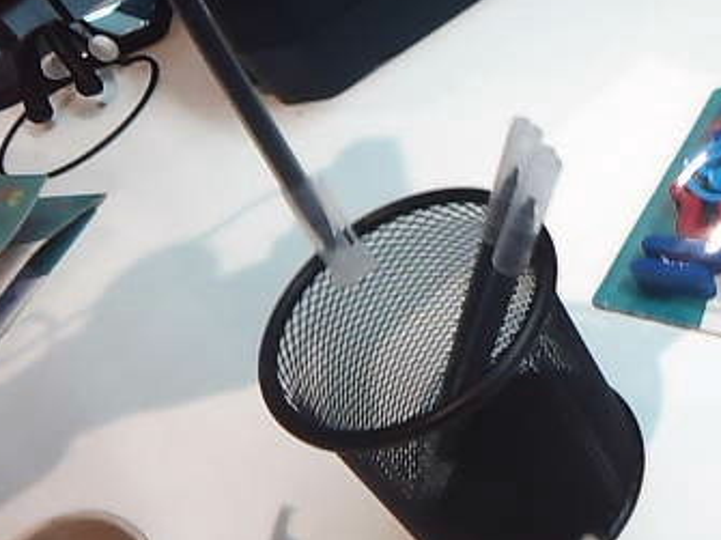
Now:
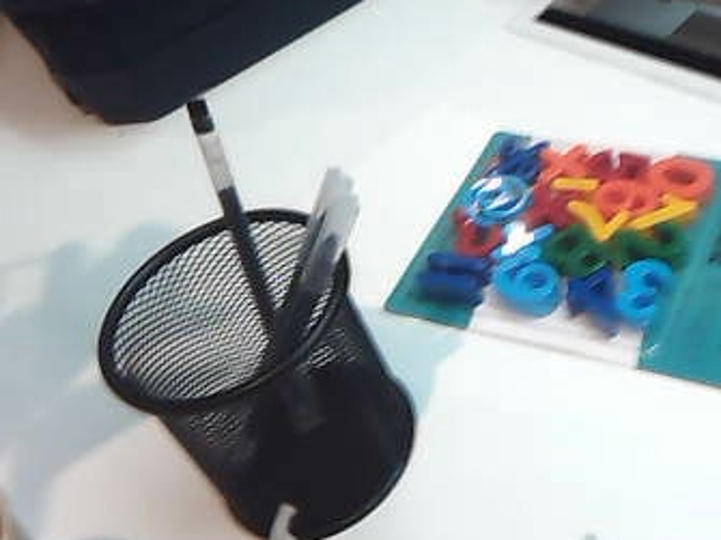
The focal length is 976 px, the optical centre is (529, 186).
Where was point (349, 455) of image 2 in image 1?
[565, 492]
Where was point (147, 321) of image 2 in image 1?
[315, 328]
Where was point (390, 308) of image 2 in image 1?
[601, 304]
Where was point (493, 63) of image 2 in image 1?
[707, 10]
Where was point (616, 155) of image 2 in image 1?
out of view
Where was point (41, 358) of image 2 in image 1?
[218, 360]
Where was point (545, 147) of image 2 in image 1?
out of view
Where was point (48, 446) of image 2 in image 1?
[224, 462]
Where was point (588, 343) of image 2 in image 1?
out of view
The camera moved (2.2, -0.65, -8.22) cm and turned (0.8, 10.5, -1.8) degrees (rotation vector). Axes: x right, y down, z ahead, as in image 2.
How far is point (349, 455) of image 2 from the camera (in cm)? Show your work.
In image 1: (565, 492)
Lens distortion: small
Corrected for the turn = (565, 492) rotated by (-0.8, -10.5, 1.8) degrees = (375, 509)
Parallax in y = 509 - 455 = 54 px
Pixels from centre = 509 - 186 = 323 px
Depth = (focal length * move down - pixels from centre * move ahead) / parallax = (976 * (-0.65) - 323 * (-8.22)) / 54 = (-634.4 - (-2655.06)) / 54 = 2020.66 / 54 = 37.4 cm
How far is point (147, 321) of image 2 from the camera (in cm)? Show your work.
In image 1: (315, 328)
Lens distortion: small
Corrected for the turn = (315, 328) rotated by (-0.8, -10.5, 1.8) degrees = (112, 341)
Parallax in x = 112 - 147 = -35 px
Pixels from centre = 112 - 529 = -417 px
Depth = (focal length * move right - pixels from centre * move ahead) / parallax = (976 * 2.2 - (-417) * (-8.22)) / (-35) = (2147.2 - 3427.74) / (-35) = -1280.54 / (-35) = 36.6 cm
